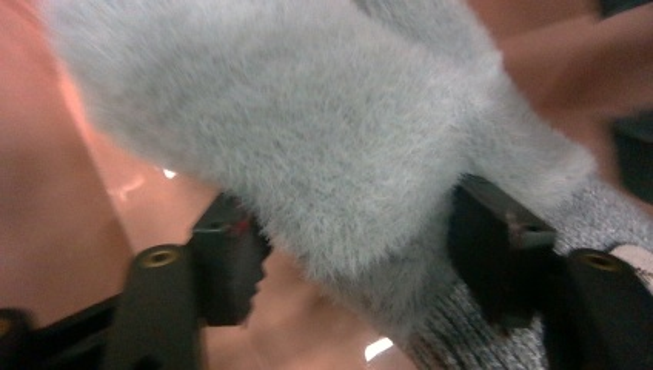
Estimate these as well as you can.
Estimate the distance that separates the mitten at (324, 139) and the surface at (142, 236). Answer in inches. 3.7 inches
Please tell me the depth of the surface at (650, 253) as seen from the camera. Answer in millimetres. 84 millimetres
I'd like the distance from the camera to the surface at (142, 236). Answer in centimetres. 13.3 centimetres
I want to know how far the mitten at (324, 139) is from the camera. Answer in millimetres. 81 millimetres
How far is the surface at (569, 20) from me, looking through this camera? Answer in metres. 0.176 metres
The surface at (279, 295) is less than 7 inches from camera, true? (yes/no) Yes
